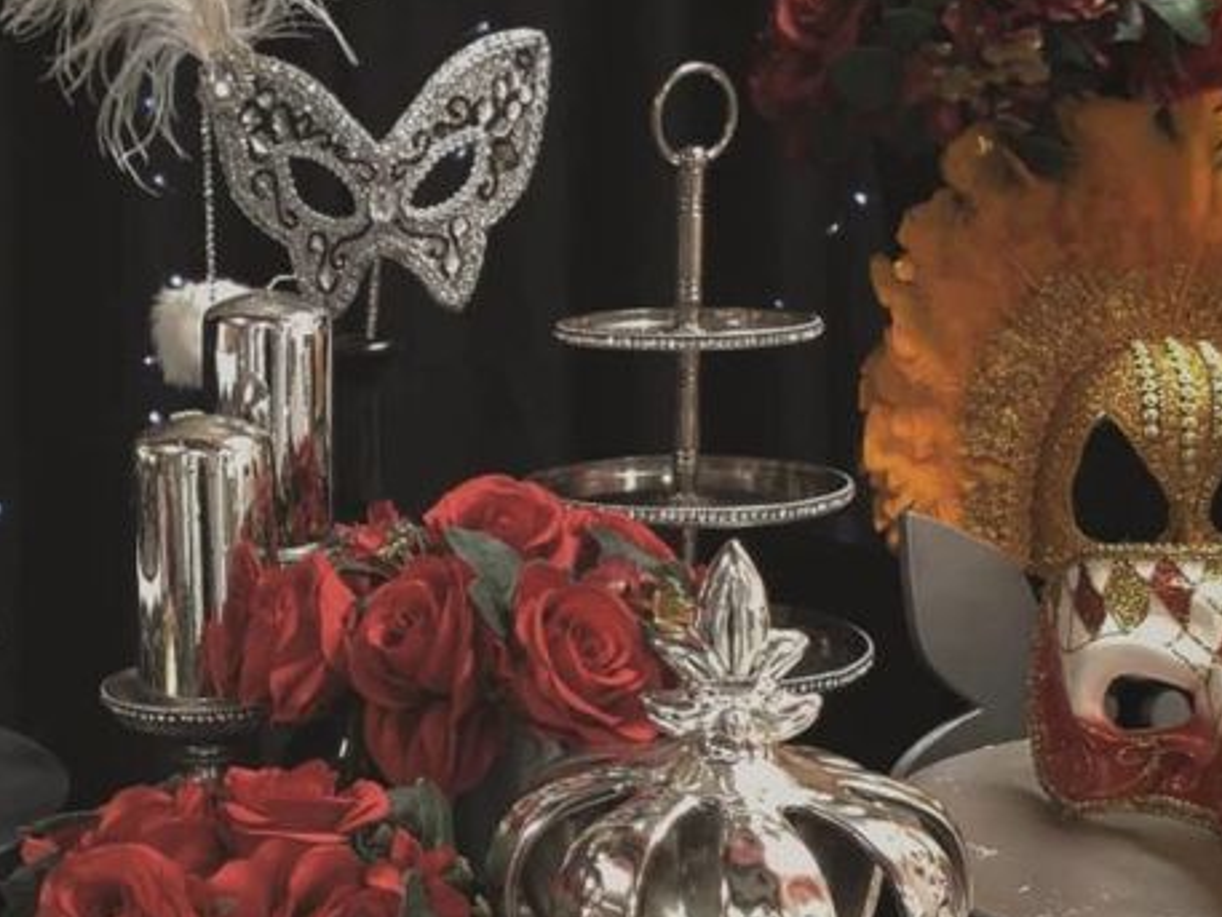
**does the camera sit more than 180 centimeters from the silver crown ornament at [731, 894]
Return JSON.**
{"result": false}

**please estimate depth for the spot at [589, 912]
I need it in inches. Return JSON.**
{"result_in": 48.6}

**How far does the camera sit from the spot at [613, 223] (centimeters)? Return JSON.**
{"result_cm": 201.7}

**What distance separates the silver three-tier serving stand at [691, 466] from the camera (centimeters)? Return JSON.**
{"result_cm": 169.7}

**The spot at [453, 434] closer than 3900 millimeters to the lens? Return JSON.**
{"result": true}

